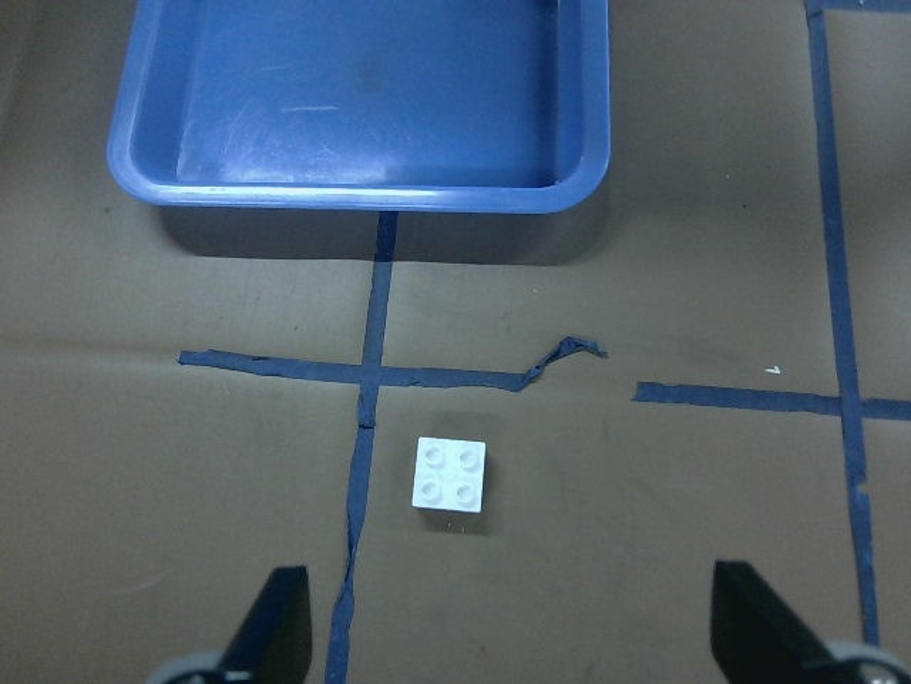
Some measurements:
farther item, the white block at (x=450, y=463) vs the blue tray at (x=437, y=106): the blue tray
